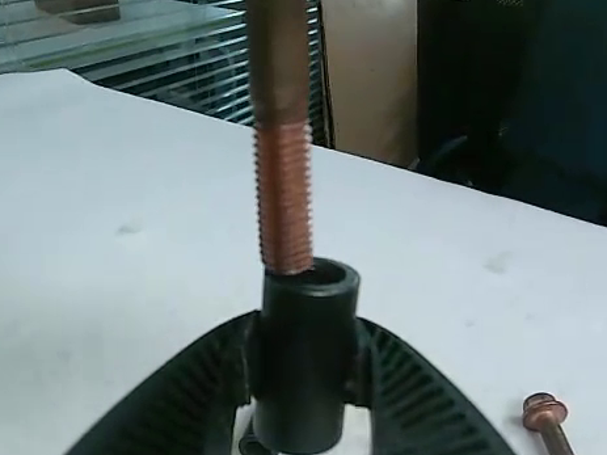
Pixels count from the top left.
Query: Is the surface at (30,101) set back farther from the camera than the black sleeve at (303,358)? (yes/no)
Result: yes
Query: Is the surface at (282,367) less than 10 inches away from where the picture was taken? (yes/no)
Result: yes
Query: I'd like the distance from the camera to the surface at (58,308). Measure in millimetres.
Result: ~335 millimetres
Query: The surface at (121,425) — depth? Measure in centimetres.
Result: ~9.3 centimetres
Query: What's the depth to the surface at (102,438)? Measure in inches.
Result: ~3.5 inches
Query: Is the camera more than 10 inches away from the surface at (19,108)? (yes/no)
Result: yes
